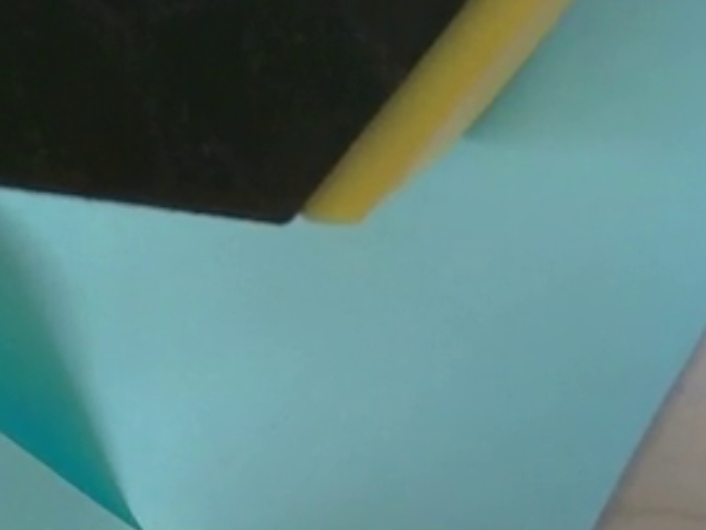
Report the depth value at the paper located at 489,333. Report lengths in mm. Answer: About 92 mm
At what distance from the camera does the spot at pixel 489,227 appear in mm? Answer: About 93 mm
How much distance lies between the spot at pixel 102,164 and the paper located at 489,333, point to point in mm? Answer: About 53 mm
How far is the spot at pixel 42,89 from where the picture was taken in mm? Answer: About 42 mm
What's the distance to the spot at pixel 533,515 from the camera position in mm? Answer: About 91 mm
